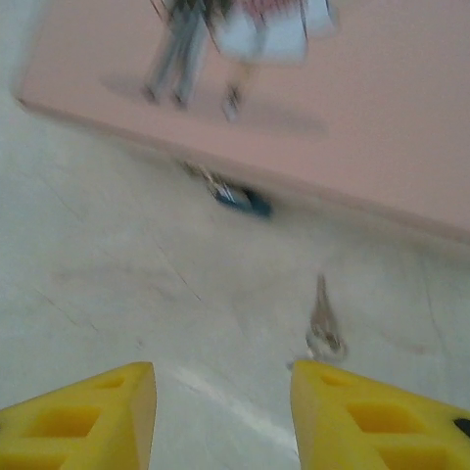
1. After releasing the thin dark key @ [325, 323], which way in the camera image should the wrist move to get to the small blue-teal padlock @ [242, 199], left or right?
Left
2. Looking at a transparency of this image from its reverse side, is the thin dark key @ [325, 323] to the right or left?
Left
